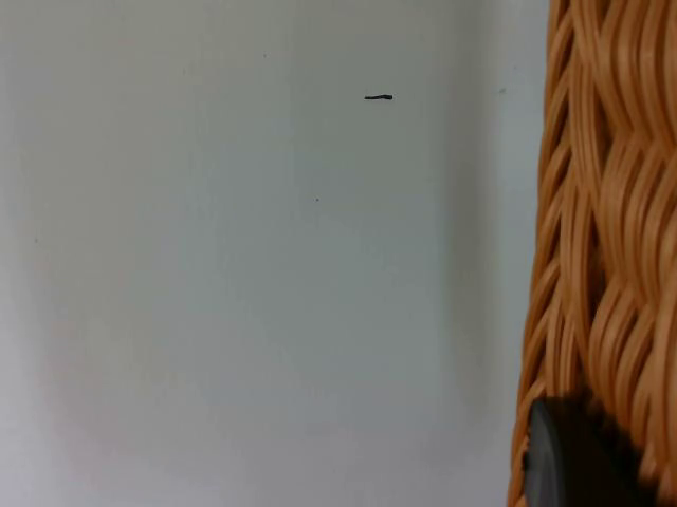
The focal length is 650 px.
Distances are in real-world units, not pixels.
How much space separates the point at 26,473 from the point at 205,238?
0.126 m

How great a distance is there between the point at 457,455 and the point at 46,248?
23.2 centimetres

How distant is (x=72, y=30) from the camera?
0.262m

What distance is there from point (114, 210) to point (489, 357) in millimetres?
206

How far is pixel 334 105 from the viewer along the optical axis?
30.4 centimetres

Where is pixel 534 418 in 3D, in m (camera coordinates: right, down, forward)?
(0.032, 0.026, 0.110)

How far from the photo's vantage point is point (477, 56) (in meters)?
0.326

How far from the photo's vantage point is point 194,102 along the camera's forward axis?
0.282 m

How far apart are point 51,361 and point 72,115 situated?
10.4 cm

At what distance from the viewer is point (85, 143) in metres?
0.270

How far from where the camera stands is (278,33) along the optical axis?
29.1 centimetres

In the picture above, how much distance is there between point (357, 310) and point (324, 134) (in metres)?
0.087

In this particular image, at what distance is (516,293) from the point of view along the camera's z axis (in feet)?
1.162

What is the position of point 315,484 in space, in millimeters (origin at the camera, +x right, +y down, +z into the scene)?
(-14, 110, 329)

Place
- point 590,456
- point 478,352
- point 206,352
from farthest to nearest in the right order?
point 478,352 > point 206,352 > point 590,456

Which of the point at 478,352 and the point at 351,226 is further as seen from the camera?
the point at 478,352

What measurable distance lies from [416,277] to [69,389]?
17.0 centimetres

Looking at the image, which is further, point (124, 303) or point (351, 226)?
point (351, 226)

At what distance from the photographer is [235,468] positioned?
12.33 inches

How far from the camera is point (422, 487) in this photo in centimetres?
35.2

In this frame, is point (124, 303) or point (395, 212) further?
point (395, 212)

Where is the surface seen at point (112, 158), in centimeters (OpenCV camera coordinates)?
(-9.6, -4.5, 27.4)

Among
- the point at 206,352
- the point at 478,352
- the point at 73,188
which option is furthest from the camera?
the point at 478,352
